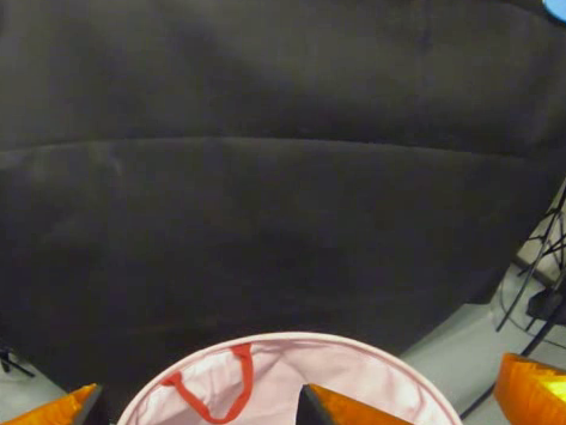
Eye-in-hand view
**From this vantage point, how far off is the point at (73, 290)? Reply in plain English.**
From the viewpoint of this photo, the point at (73, 290) is 54.4 centimetres away.

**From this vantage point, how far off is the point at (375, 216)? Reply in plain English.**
From the viewpoint of this photo, the point at (375, 216) is 64.4 centimetres away.

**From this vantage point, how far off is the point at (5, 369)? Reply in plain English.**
From the viewpoint of this photo, the point at (5, 369) is 84.3 centimetres away.

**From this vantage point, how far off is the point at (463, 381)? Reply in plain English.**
From the viewpoint of this photo, the point at (463, 381) is 107.3 centimetres away.

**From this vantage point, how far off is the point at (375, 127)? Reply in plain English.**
From the viewpoint of this photo, the point at (375, 127) is 56.7 centimetres away.

